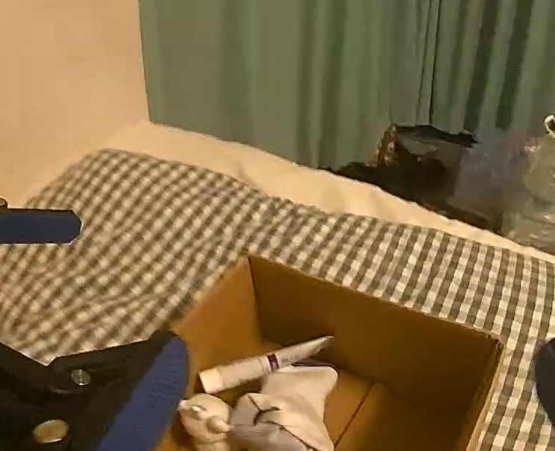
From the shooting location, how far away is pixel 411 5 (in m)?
1.915

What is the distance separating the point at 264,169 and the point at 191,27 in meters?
0.475

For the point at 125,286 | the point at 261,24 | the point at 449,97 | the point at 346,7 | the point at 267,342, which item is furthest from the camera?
the point at 449,97

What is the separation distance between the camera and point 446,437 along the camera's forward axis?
1.094 ft

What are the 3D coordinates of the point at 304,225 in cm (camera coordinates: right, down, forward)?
(3.1, 0.0, 53.5)

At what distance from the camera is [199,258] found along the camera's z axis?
534 millimetres

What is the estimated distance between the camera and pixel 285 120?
1.486 m

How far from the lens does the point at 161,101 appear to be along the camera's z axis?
1015 millimetres

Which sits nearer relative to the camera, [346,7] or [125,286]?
[125,286]

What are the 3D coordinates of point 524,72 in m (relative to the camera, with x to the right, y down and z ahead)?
(1.132, -0.722, 1.828)

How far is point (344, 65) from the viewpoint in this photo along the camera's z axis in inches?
63.88

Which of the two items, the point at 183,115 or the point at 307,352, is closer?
the point at 307,352

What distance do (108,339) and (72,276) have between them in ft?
0.318

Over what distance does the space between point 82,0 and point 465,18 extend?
1.821 m

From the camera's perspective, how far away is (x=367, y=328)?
1.157ft

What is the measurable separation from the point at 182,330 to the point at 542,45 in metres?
2.123

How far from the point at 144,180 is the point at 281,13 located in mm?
902

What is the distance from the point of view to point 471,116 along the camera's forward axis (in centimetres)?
214.3

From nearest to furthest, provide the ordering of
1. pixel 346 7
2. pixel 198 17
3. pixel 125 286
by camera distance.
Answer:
pixel 125 286 < pixel 198 17 < pixel 346 7

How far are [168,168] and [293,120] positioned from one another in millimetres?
967

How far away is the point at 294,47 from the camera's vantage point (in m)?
1.370

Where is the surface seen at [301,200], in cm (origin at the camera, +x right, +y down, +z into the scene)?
(3.7, -3.9, 72.4)

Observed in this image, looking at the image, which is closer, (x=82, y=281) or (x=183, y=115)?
(x=82, y=281)
